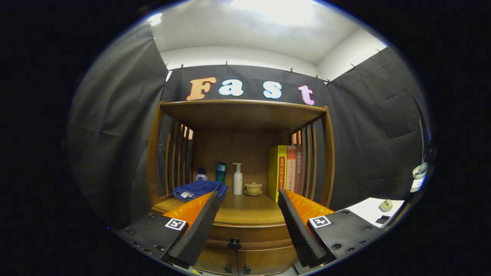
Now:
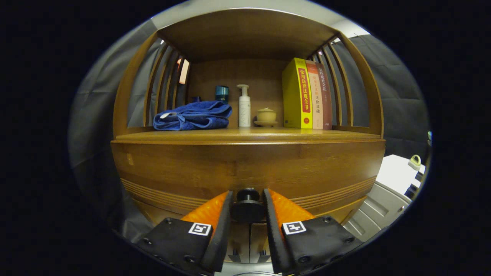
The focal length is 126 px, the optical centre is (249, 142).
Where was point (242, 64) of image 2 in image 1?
[237, 140]
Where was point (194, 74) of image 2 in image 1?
[197, 142]
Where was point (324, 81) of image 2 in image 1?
[299, 164]
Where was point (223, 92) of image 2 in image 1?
[222, 169]
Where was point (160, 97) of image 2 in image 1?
[174, 172]
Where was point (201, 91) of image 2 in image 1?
[204, 160]
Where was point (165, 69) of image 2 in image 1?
[175, 148]
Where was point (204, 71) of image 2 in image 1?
[206, 143]
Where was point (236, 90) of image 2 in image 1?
[232, 165]
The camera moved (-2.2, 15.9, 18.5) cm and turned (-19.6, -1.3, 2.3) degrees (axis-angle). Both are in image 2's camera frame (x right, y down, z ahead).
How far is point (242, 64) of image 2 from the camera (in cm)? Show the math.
Same point in image 1: (237, 140)
Lens distortion: too large to triangulate
Depth by eye ≈ 46.5 cm
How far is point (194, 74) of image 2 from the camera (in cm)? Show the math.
Same point in image 1: (197, 142)
Lens distortion: too large to triangulate
Depth by eye ≈ 46.3 cm
